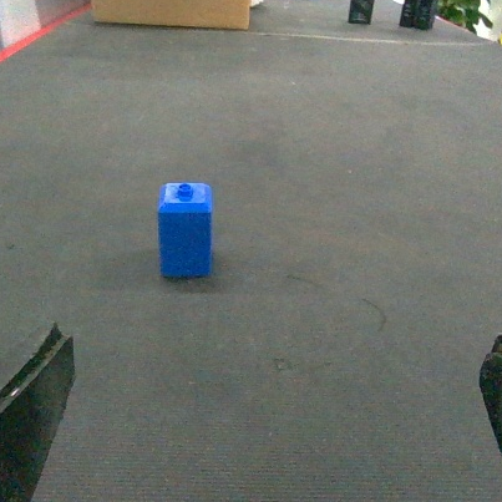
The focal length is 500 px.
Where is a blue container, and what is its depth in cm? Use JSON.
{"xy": [186, 202], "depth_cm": 41.6}
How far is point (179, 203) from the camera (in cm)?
41.5
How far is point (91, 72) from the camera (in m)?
1.01
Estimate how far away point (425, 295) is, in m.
0.44
